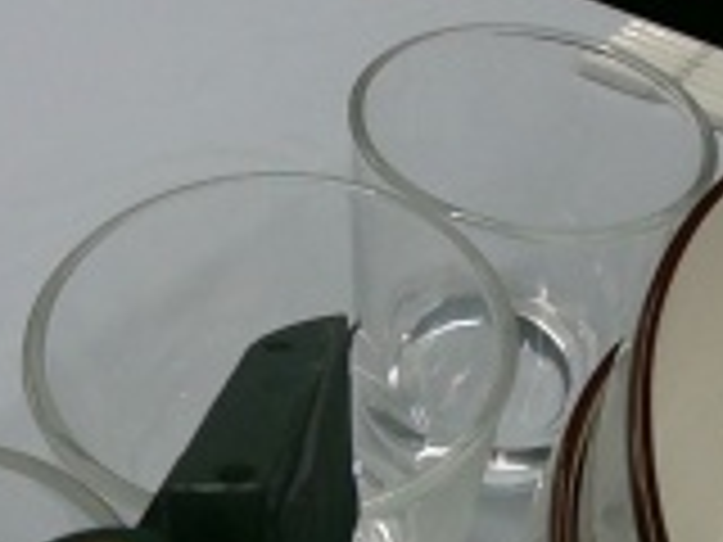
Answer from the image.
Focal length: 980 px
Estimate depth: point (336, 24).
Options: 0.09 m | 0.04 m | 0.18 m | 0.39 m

0.39 m

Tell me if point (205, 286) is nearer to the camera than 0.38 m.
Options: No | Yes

Yes

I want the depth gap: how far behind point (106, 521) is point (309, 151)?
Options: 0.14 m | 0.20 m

0.20 m

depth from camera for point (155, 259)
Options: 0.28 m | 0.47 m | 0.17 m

0.17 m

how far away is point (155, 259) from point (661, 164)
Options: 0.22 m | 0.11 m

0.11 m

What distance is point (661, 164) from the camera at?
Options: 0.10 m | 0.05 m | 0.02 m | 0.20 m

0.20 m

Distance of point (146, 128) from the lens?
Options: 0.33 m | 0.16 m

0.33 m

